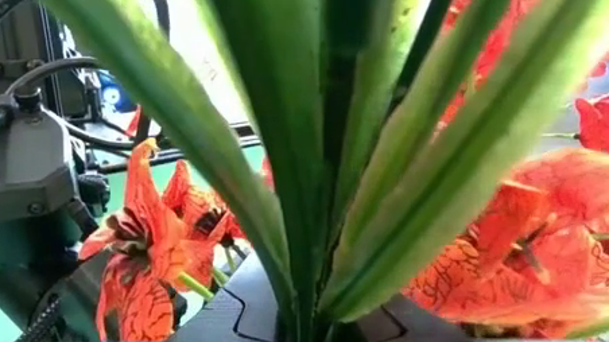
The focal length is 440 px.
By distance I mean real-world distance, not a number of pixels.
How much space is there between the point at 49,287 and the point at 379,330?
21.2 centimetres

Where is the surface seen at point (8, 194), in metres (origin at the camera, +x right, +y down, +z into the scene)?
(-0.128, 0.010, 0.175)

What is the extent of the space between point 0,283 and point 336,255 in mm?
221

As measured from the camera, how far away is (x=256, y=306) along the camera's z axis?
67 millimetres

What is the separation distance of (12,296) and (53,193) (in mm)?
73

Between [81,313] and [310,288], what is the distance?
0.586 feet

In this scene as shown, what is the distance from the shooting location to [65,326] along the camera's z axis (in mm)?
207

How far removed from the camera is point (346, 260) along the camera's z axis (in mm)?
69

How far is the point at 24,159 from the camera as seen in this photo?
0.188 m

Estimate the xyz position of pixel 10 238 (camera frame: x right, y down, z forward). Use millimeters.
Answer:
(-138, 32, 190)

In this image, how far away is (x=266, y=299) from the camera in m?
0.070

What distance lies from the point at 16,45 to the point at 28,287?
13.6 centimetres

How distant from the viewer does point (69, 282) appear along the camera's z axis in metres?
0.209

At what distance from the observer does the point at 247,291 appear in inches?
2.86

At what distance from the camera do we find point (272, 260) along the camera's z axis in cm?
7.2

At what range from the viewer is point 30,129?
7.99 inches

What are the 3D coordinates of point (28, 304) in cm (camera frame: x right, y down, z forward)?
(-14.5, 7.0, 21.3)
